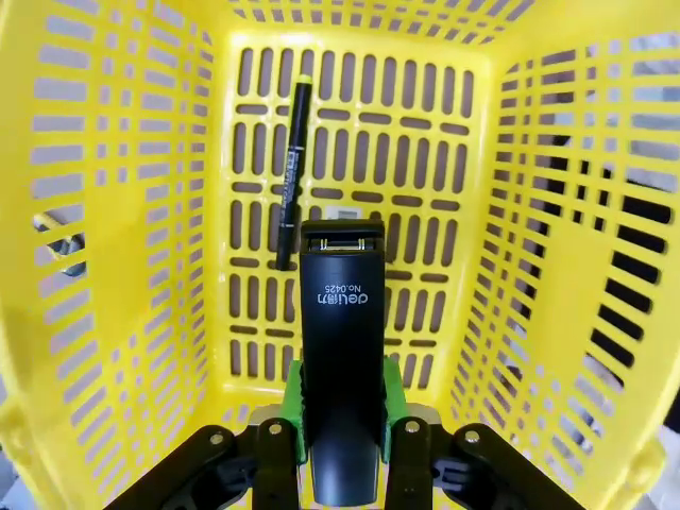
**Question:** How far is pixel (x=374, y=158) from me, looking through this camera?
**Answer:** 25.2 cm.

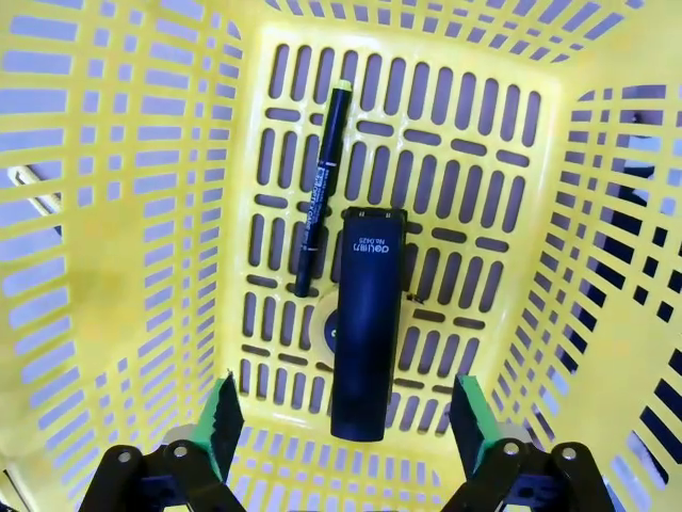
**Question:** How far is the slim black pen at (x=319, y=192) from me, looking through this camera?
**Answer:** 21.7 cm.

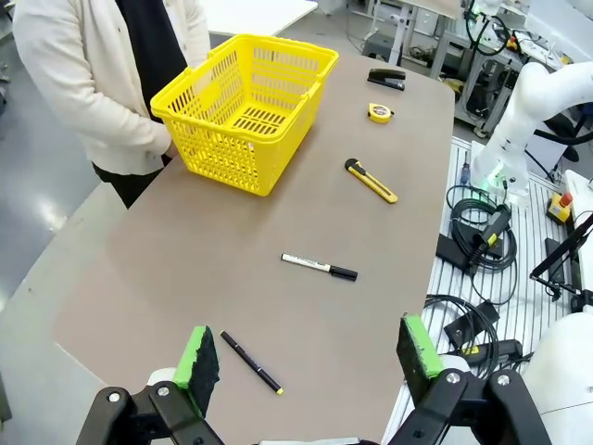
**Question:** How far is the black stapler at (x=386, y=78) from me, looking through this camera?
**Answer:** 94.5 cm.

